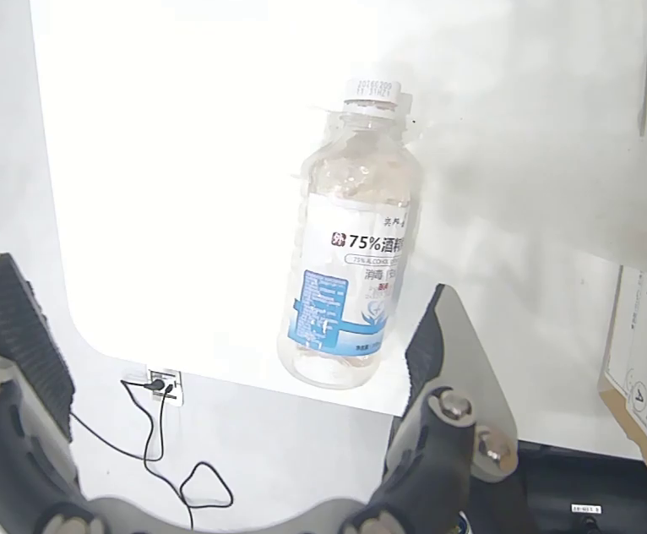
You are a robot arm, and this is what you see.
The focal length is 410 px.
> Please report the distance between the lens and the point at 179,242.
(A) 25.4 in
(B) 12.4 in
B
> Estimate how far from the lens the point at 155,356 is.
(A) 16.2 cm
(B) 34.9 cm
B
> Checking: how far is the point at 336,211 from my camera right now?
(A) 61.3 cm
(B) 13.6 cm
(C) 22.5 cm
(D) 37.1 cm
C
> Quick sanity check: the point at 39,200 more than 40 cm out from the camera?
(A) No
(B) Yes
B
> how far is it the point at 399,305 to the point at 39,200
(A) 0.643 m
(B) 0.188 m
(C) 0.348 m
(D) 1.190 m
D
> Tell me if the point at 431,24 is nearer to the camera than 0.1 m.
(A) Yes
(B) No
B
